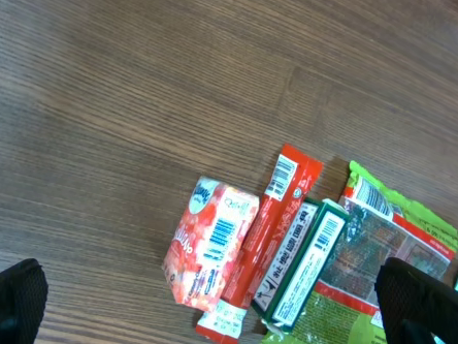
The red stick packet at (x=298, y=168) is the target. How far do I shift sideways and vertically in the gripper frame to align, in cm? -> Right 6.5 cm; down 4.6 cm.
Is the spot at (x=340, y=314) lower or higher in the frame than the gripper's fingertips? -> Lower.
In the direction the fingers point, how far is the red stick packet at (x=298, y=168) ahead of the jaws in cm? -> 15.4 cm.
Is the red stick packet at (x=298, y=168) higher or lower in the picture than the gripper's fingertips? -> Higher.
